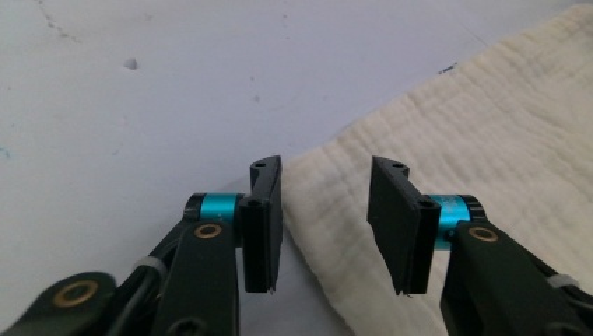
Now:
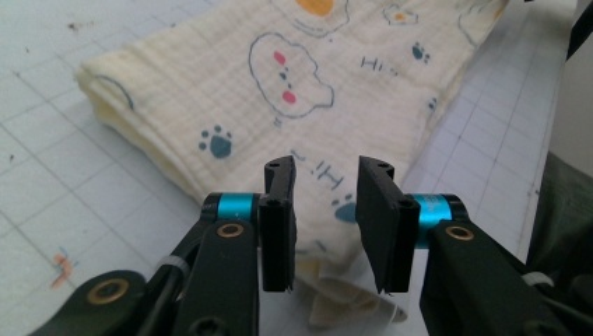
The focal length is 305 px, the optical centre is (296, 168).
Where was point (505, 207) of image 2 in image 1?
out of view
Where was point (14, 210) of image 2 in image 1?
out of view
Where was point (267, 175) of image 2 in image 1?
on the gripper
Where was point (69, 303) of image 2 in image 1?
on the gripper
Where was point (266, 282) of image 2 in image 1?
on the gripper
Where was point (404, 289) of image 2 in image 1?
on the gripper
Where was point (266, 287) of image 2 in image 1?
on the gripper
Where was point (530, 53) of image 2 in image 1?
out of view
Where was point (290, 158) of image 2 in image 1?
on the gripper
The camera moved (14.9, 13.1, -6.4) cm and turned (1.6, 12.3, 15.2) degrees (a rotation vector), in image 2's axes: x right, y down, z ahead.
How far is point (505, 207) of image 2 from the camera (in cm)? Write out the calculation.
In image 1: out of view, so can't triangulate
Estimated depth ≈ 15.9 cm
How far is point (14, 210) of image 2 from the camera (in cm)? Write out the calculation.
In image 1: out of view, so can't triangulate
Estimated depth ≈ 11.0 cm
